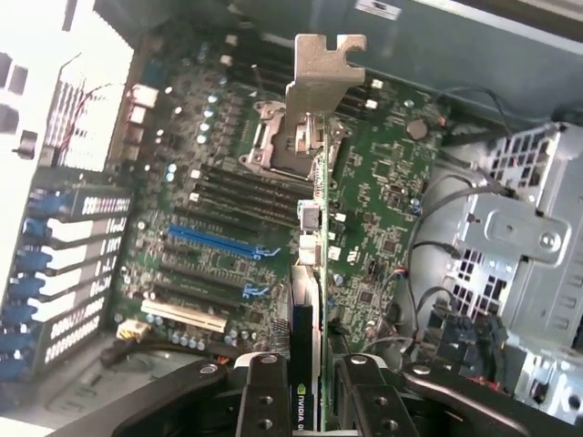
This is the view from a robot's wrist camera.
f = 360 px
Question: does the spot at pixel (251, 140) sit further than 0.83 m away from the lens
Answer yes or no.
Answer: no

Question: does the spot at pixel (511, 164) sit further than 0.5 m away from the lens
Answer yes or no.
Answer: no

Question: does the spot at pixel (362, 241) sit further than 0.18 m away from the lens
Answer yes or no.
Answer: yes

